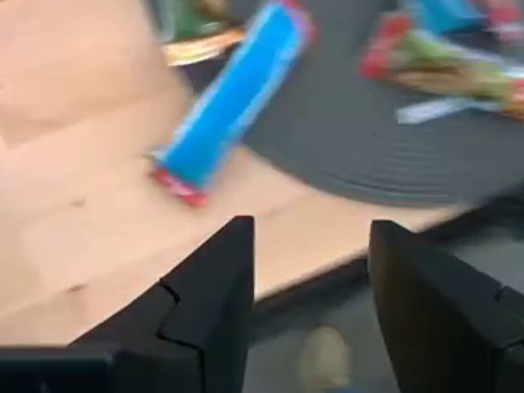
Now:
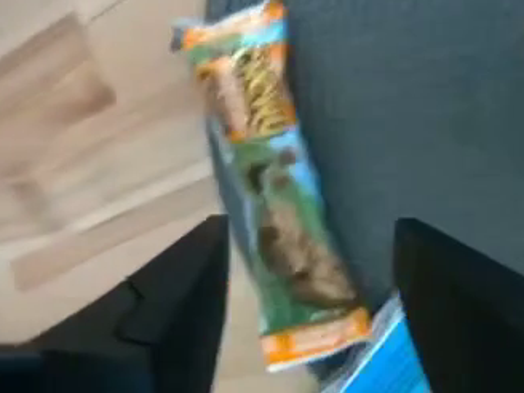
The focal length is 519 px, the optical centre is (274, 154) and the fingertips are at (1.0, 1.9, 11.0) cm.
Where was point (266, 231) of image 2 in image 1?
out of view
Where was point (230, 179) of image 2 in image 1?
out of view
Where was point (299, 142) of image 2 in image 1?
out of view
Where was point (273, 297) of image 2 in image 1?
[179, 8]
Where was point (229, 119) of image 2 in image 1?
out of view
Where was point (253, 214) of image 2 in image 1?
out of view
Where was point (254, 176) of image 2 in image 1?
out of view
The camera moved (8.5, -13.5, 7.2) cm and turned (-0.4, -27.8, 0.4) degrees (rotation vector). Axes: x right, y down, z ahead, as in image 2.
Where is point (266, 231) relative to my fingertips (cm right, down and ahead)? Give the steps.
In image 1: out of view, so can't triangulate
Depth by eye: about 20.1 cm
Right of the camera = (x - centre x) * depth / focal length = (266 - 274) * 20.1 / 519 = -0.3 cm
Down from the camera = (y - centre y) * depth / focal length = (231 - 154) * 20.1 / 519 = 3.0 cm
From the fingertips = (right, down, depth) - fingertips = (-0.3, 3.0, 20.1) - (1.0, 1.9, 11.0) = (-1.3, 1.1, 9.1) cm
Between the fingers? no
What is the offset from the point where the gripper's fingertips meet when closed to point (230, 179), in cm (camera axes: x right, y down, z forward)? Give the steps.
In image 1: out of view, so can't triangulate
Depth by eye: about 20.8 cm
Right of the camera = (x - centre x) * depth / focal length = (230 - 274) * 20.8 / 519 = -1.8 cm
Down from the camera = (y - centre y) * depth / focal length = (179 - 154) * 20.8 / 519 = 1.0 cm
From the fingertips = (right, down, depth) - fingertips = (-1.8, 1.0, 20.8) - (1.0, 1.9, 11.0) = (-2.8, -0.9, 9.8) cm
Between the fingers? no
